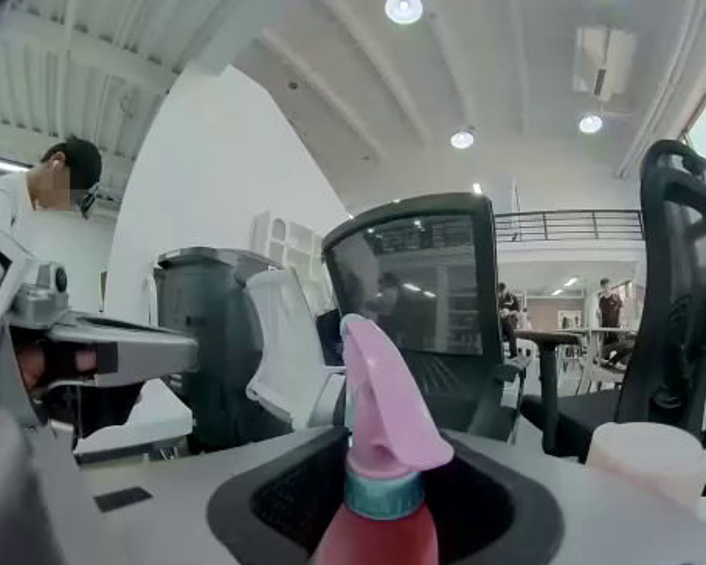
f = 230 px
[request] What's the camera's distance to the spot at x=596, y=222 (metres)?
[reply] 3.267 m
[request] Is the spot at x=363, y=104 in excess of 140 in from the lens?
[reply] Yes
